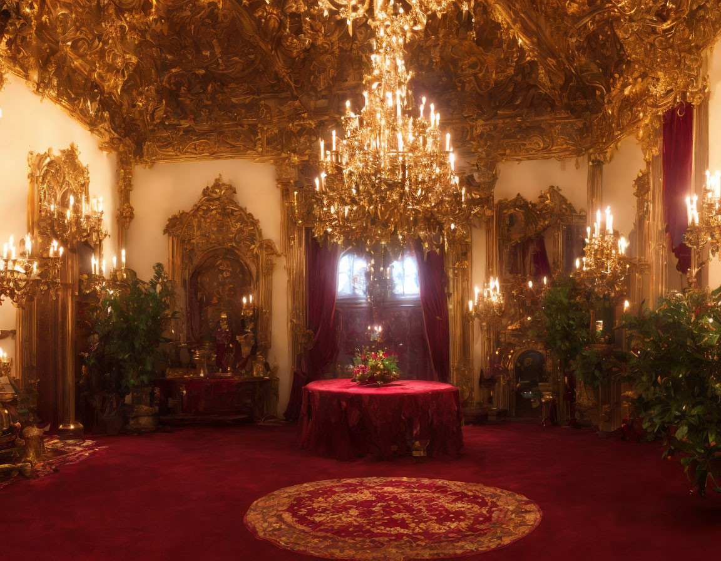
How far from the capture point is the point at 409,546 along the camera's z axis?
4.74 meters

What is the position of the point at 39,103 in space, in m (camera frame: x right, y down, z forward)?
(-4.32, -2.38, 9.07)

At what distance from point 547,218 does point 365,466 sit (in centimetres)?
554

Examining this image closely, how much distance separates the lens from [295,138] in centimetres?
1171

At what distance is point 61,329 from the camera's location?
9484 millimetres

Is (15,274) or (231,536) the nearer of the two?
(231,536)

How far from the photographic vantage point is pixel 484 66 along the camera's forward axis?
10789mm

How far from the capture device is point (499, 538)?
16.1ft

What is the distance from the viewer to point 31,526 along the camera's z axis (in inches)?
205

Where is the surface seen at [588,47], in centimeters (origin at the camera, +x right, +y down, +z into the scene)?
(331, -339, 980)

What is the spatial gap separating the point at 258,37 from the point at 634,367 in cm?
731

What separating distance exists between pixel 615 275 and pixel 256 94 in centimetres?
687

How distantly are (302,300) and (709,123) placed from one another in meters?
6.70

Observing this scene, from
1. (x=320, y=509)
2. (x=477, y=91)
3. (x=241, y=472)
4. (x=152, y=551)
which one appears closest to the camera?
(x=152, y=551)

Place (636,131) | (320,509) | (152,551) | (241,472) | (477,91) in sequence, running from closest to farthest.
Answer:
(152,551), (320,509), (241,472), (636,131), (477,91)

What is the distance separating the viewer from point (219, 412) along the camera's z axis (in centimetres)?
1084

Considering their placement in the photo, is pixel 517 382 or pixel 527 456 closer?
pixel 527 456

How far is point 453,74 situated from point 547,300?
4.11 m

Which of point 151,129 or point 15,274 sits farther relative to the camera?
point 151,129

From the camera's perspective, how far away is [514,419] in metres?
11.1

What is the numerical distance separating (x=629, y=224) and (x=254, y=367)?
20.6ft

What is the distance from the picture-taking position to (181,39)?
35.2 ft

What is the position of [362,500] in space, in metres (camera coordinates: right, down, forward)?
(0.01, 1.96, 5.99)
